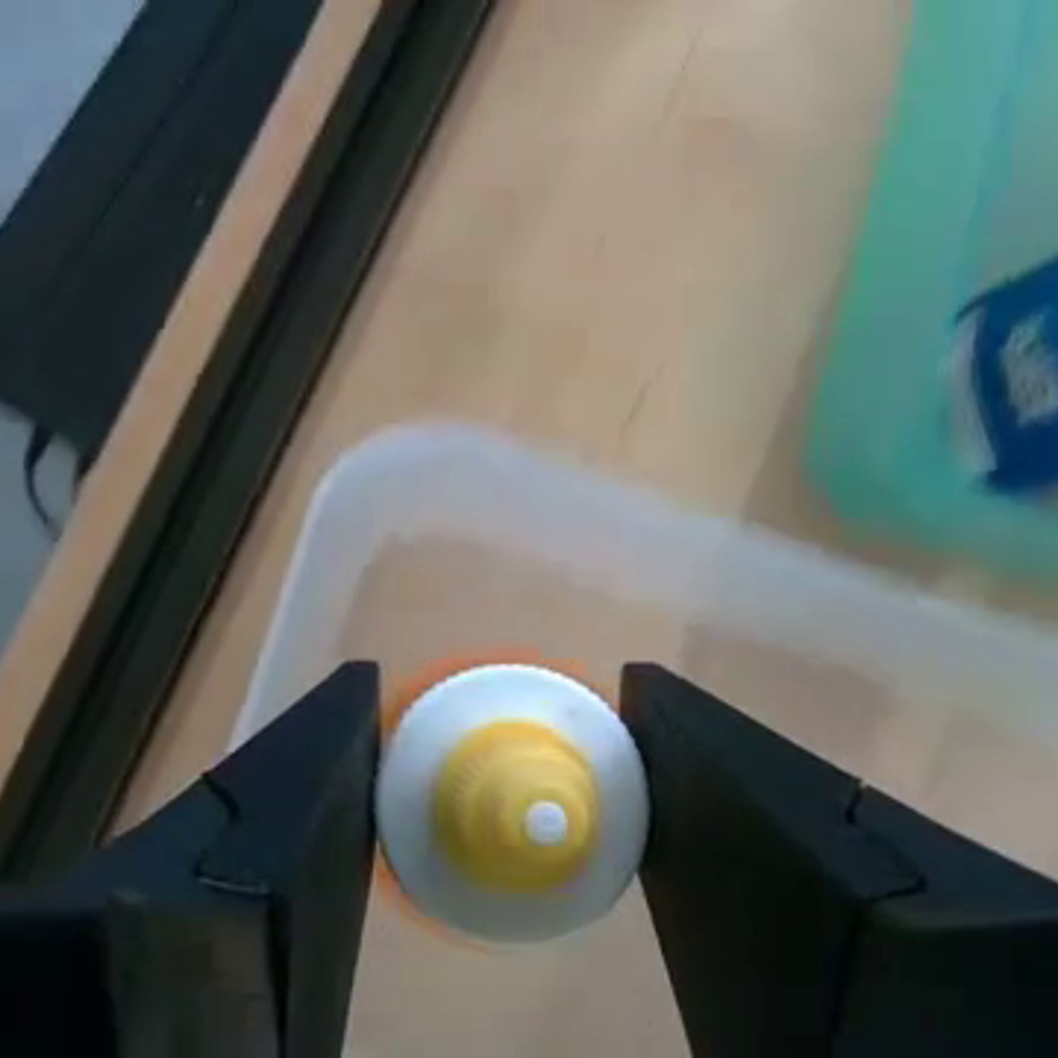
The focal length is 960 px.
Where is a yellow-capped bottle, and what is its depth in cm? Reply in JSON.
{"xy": [509, 806], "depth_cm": 8.5}
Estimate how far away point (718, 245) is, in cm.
22.1
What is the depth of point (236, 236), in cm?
20.7
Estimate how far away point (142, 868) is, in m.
0.061
